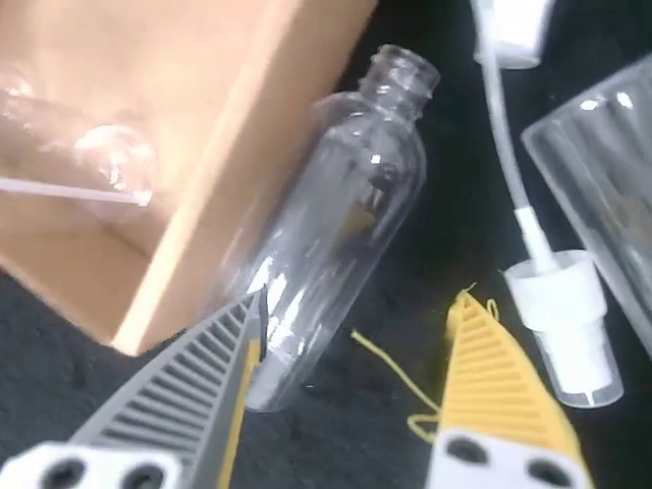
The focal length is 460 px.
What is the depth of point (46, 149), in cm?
20.4
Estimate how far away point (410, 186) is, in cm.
15.5
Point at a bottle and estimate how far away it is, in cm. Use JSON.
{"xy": [359, 185], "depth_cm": 14.8}
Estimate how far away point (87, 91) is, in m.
0.207
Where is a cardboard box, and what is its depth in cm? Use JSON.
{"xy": [220, 78], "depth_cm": 18.6}
